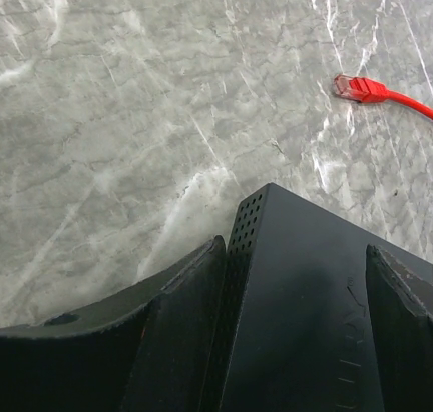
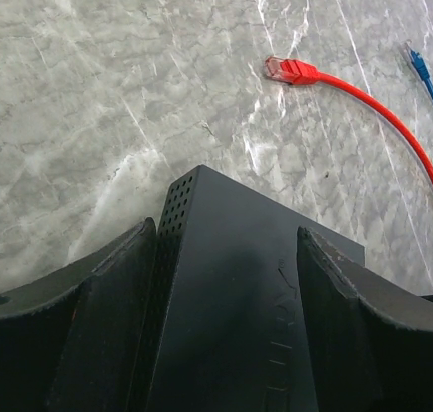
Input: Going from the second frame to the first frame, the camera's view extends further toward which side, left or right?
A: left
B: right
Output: A
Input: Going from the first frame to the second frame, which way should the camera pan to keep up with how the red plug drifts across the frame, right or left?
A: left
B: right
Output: A
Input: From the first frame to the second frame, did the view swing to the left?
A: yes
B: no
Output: B
